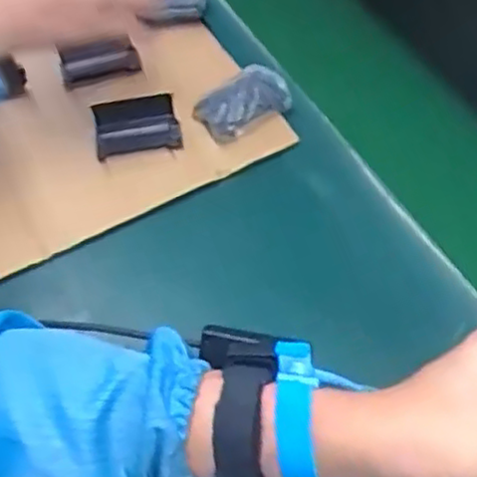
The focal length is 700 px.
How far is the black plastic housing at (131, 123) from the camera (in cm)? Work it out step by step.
Opposite edges: (95, 134), (178, 120)
True size ≈ 7.0 cm
Size in pixels = sqrt((178 - 95)^2 + (134 - 120)^2) = 84 px
Distance from the camera = focal length * true size / size in pixels = 700 * 7.0 / 84 = 58.3 cm
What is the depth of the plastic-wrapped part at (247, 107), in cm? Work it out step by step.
Opposite edges: (200, 122), (284, 80)
True size ≈ 8.0 cm
Size in pixels = sqrt((284 - 200)^2 + (122 - 80)^2) = 94 px
Distance from the camera = focal length * true size / size in pixels = 700 * 8.0 / 94 = 59.6 cm
